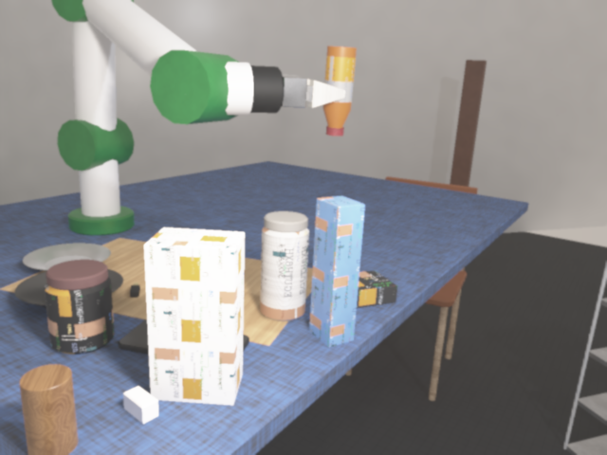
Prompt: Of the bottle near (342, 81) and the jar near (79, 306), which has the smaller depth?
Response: The jar.

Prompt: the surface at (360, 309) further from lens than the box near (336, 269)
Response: Yes.

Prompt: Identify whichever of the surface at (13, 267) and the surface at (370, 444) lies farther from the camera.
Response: The surface at (370, 444).

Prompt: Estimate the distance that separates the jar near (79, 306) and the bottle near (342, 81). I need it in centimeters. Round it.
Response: About 51 cm.

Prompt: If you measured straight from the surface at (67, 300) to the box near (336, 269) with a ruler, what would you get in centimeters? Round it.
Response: About 32 cm.

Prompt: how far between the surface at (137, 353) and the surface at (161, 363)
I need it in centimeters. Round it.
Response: About 12 cm.

